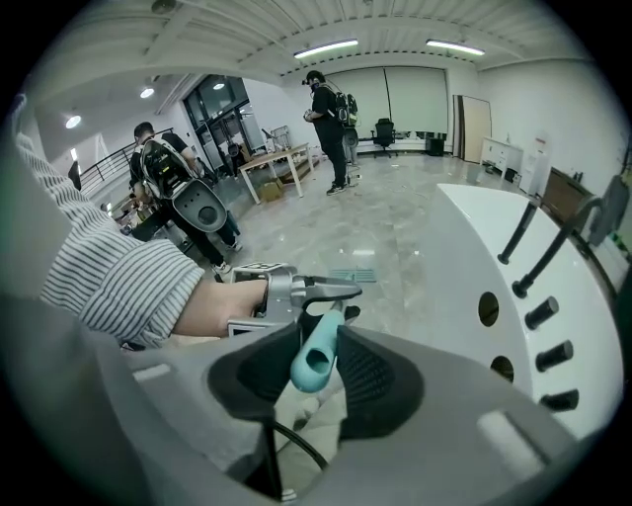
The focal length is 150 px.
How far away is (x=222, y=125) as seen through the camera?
165.90 inches

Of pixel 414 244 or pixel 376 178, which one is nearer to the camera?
pixel 414 244

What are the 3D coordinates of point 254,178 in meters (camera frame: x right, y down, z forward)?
(-1.733, -2.017, 3.666)

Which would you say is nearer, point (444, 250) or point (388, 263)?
point (444, 250)

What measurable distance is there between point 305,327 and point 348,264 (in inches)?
38.38

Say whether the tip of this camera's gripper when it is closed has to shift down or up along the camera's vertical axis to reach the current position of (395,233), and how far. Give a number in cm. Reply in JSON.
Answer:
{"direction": "up", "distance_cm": 21.9}

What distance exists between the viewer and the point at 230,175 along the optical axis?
17.548ft

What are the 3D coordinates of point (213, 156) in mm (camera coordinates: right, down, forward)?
(-4543, -4177, 5088)

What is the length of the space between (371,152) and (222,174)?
601.0 cm

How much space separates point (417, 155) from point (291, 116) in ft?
12.860

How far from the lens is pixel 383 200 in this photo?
1.760 m

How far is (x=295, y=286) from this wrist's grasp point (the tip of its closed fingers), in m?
0.118

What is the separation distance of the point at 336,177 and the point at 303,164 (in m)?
2.184

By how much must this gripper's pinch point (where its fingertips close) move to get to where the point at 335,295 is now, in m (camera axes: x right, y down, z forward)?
(0.034, 0.012, 0.113)

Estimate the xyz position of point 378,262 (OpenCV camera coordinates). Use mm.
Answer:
(468, 80, 1088)

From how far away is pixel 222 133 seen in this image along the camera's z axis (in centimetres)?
446.4

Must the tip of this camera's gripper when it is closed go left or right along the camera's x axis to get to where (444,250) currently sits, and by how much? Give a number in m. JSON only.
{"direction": "right", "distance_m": 0.652}

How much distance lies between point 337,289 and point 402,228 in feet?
4.434

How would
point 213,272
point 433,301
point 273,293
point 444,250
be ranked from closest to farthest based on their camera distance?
point 273,293
point 444,250
point 433,301
point 213,272

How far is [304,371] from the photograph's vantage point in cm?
8.2

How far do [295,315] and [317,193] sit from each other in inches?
95.91

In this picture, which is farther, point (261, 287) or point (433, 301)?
point (433, 301)

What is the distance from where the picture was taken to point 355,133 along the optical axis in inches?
112.57

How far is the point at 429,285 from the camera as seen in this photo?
2.609 feet

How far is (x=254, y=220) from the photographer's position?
216.0 cm

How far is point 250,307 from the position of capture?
159mm

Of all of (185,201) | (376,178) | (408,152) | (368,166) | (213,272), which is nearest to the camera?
(185,201)
